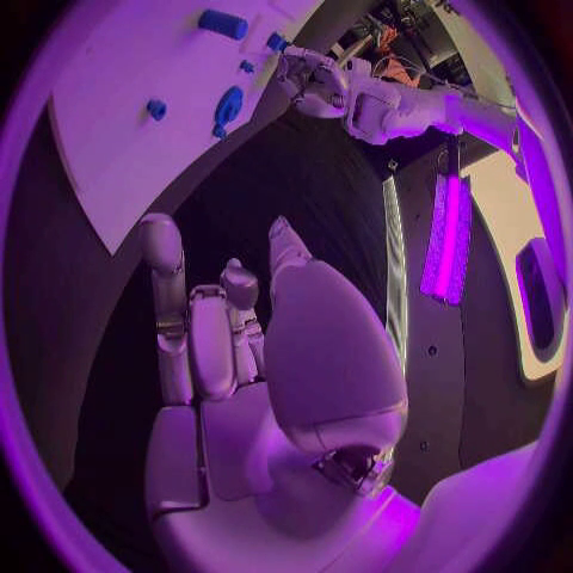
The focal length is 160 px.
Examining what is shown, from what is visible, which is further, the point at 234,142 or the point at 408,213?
the point at 408,213

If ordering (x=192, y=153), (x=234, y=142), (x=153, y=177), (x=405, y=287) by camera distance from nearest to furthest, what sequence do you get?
(x=153, y=177)
(x=192, y=153)
(x=234, y=142)
(x=405, y=287)

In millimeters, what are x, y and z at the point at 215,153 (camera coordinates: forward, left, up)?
(308, 155, 247)

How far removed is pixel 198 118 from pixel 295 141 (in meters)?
1.225

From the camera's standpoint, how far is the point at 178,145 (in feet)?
0.532

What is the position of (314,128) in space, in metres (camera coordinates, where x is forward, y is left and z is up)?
(1.366, -0.333, 1.323)

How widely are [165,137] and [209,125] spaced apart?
0.102 m

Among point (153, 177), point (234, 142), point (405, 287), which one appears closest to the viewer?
point (153, 177)

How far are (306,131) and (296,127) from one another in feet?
0.389

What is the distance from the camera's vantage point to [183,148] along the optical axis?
17.8 cm

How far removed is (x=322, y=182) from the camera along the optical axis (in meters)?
1.194

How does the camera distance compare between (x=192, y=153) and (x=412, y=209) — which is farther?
(x=412, y=209)

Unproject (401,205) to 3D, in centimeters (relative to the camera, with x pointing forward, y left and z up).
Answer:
(196.5, -181.5, 98.9)

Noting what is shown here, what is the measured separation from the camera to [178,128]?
13.8 centimetres

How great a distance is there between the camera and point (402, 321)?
4.471ft

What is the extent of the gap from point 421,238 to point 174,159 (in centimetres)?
230.8

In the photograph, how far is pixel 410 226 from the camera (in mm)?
1721

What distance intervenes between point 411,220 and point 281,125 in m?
1.917

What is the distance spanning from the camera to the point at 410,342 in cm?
123.7

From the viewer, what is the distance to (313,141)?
4.184ft

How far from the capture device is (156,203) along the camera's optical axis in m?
0.204

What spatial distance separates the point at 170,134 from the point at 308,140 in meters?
1.469
